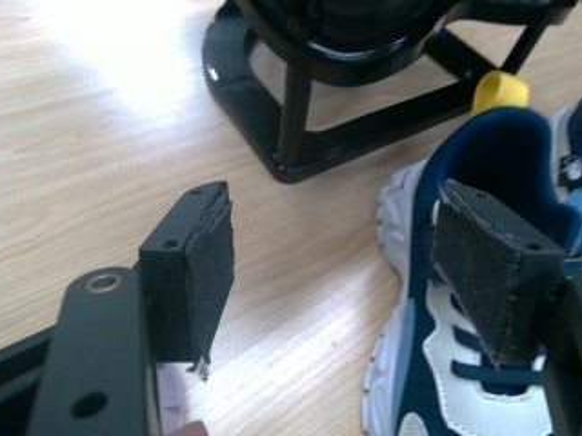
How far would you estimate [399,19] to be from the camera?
0.222 meters

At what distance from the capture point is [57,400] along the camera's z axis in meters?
0.052

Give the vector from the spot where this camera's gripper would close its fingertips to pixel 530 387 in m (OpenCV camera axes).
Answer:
(0.092, 0.077, 0.055)

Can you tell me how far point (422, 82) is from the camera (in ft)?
1.228

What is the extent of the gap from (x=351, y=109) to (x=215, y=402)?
0.822 feet

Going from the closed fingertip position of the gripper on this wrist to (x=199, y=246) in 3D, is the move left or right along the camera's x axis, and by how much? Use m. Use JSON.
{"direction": "left", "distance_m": 0.029}

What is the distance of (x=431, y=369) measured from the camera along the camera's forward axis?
0.548ft

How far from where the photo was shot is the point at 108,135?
0.296 metres

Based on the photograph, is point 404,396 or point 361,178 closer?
point 404,396

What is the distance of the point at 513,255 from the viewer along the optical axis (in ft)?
0.245

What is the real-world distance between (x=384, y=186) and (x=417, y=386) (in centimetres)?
15.9

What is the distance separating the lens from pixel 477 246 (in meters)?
0.088

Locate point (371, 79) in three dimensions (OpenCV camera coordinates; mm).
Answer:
(45, -77, 216)

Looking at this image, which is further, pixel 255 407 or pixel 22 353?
pixel 255 407

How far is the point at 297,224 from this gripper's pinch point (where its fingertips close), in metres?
0.159

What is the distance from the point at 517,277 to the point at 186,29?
1.283 feet

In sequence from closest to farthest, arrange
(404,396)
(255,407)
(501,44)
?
(404,396) < (255,407) < (501,44)

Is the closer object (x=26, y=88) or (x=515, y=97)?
(x=515, y=97)

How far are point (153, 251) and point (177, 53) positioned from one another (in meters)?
0.332

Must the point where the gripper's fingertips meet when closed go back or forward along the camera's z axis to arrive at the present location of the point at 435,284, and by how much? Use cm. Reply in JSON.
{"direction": "forward", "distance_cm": 6.6}

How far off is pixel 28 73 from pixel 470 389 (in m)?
0.380

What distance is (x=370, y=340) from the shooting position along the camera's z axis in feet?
0.737

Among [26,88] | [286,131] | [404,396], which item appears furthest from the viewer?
[26,88]

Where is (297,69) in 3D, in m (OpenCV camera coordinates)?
(0.004, -0.080, 0.213)

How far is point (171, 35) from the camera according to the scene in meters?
0.377

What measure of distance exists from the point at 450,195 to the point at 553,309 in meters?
0.041

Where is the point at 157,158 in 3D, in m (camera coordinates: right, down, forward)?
(-0.095, -0.042, 0.287)
